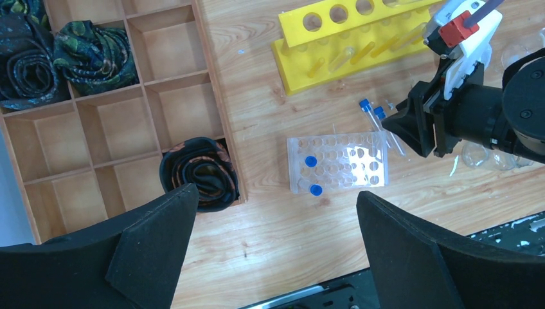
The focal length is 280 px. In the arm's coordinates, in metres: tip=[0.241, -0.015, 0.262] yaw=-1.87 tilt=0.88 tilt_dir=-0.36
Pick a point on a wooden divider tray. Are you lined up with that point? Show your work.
Wooden divider tray: at (87, 143)
Where the gripper would land if lowered straight down: (266, 171)
Offset right in the image ≈ -0.221 m
Offset up in the image ≈ 0.034 m
Image right, in the arm's axes = (cos(yaw), sin(yaw)) = (cos(-1.87), sin(-1.87)) = (-0.295, -0.956)
Image up, in the arm's axes = (-sin(yaw), cos(yaw)) = (0.956, -0.295)
Move = offset right × image right + offset up × image up = -0.221 × (-0.295, -0.956) + 0.034 × (0.956, -0.295) = (0.098, 0.201) m
New position = tip + move = (0.241, -0.015) + (0.098, 0.201) = (0.339, 0.186) m
Distance to move = √(0.098² + 0.201²) = 0.224 m
Lined up (within 0.02 m)? 0.224 ≥ 0.02, so no
